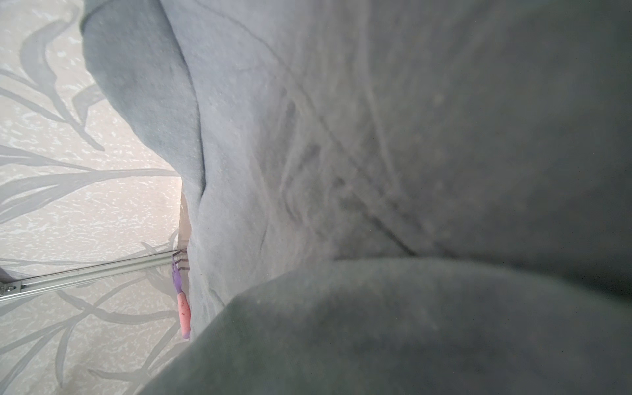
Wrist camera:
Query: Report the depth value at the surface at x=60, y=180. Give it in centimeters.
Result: 40.7 cm
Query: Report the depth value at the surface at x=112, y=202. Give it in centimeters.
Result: 49.7 cm
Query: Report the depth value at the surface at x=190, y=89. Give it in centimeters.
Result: 13.2 cm
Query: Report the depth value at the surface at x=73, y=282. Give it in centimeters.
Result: 62.4 cm
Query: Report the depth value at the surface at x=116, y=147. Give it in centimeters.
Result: 40.0 cm
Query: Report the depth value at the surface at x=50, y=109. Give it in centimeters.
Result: 31.9 cm
